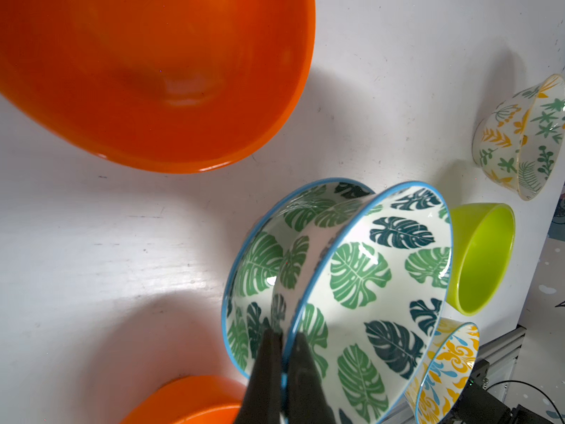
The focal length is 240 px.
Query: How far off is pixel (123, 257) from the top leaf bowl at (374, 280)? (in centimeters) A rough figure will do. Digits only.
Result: 15
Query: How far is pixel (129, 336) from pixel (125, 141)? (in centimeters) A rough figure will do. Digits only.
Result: 12
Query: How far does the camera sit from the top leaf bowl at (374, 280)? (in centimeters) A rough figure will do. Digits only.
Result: 16
